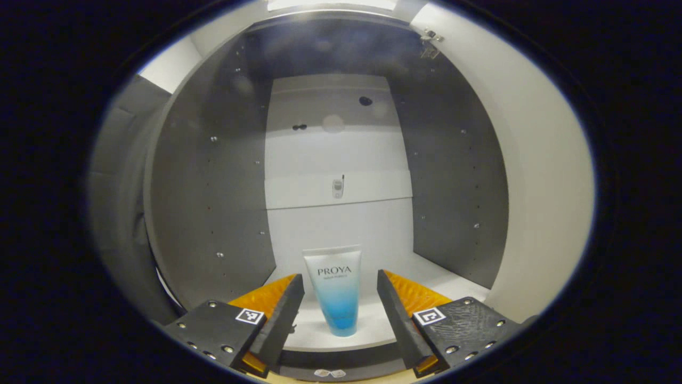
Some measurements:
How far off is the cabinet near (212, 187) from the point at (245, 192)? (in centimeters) about 10.8 cm
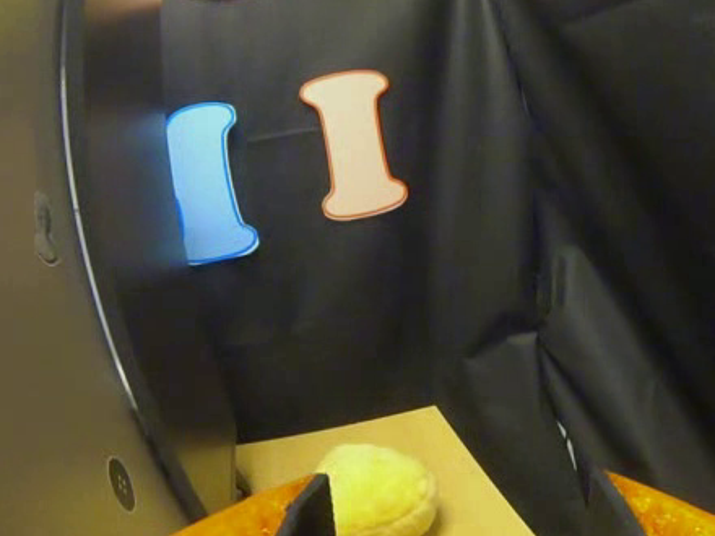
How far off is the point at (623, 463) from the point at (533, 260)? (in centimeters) about 47.4 cm
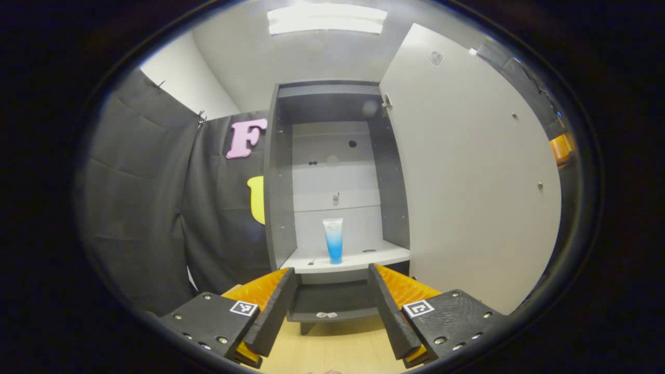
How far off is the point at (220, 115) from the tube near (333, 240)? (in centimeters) about 255.1 cm
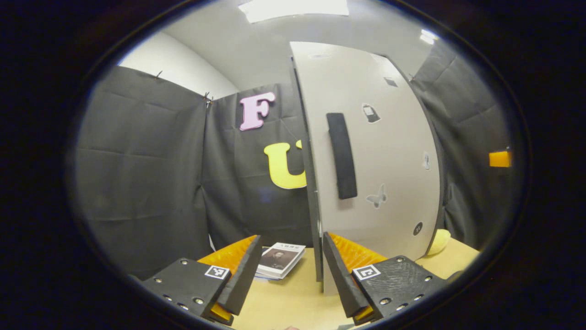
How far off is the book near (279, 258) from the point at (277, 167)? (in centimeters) about 62.6 cm
